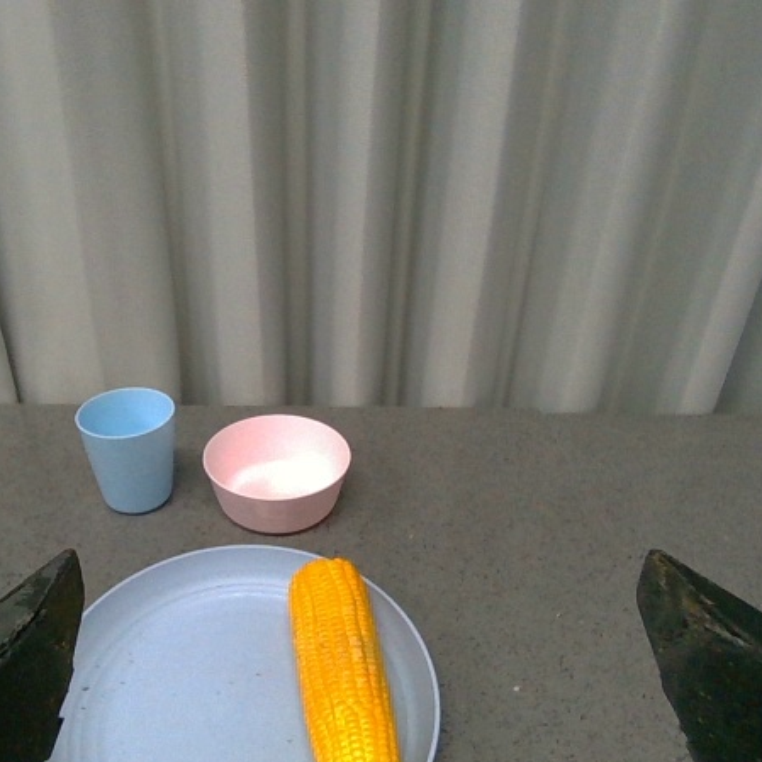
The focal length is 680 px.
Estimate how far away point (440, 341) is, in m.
0.681
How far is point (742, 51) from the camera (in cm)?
54.6
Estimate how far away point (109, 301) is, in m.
0.647
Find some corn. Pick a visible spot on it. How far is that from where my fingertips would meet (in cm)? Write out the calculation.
Where the fingertips would meet: pixel (345, 567), depth ≈ 10.0 cm
Corn: pixel (338, 652), depth ≈ 36.5 cm
Ahead = object depth − fingertip depth = 36.5 − 10.0 = 26.5 cm
Right of the fingertips ≈ 1.7 cm
Down from the fingertips ≈ 10.5 cm
Distance = √(ahead² + right² + down²) = √(26.5² + 1.7² + 10.5²) = 28.6 cm
